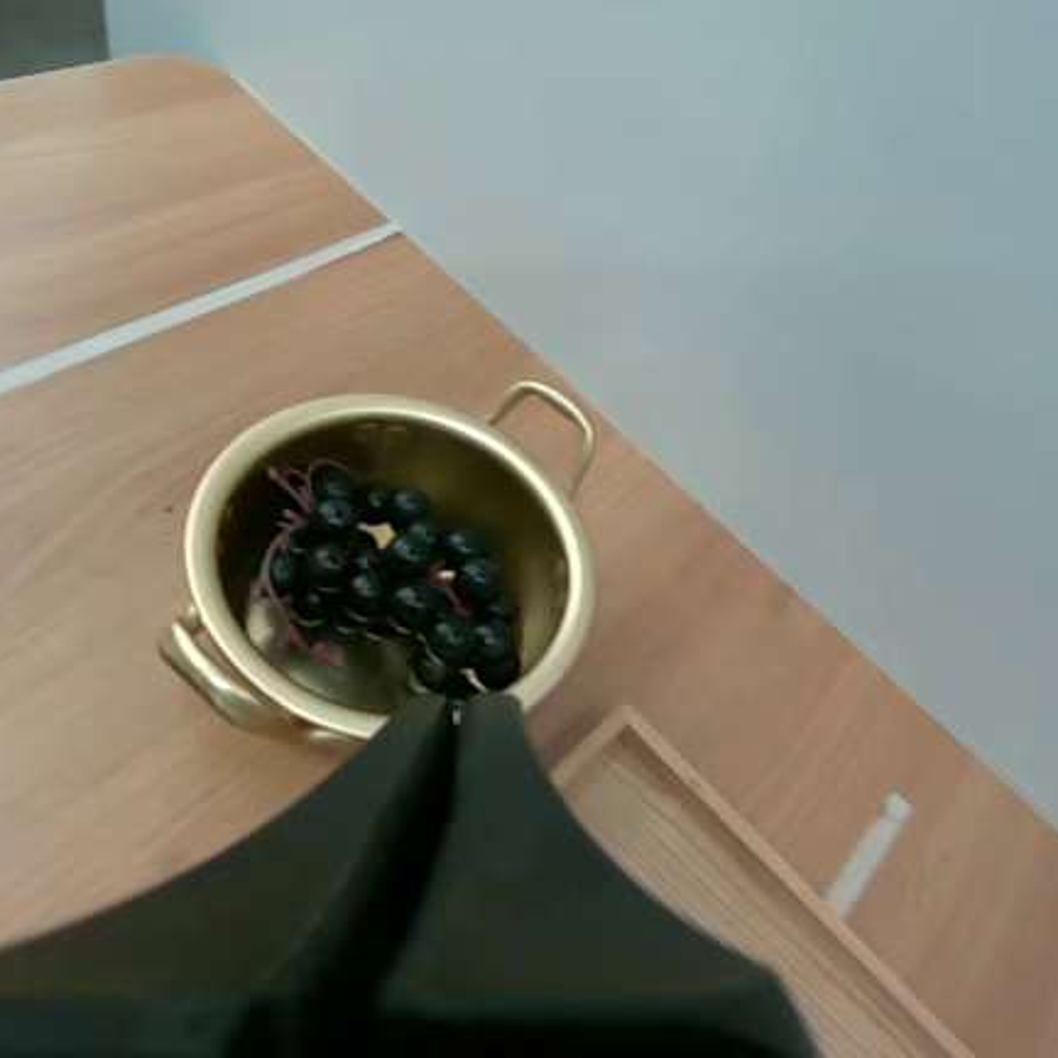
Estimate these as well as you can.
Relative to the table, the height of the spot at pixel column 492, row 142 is 10.1 centimeters.
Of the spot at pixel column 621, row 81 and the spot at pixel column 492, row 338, the spot at pixel column 621, row 81 is higher.
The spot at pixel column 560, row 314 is 3.7 centimeters above the table.
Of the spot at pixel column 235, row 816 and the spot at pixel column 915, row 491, the spot at pixel column 915, row 491 is higher.
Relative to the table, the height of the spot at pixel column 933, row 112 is 25.0 centimeters.
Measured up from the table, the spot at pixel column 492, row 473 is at 6.6 centimeters.
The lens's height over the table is 39.3 centimeters.
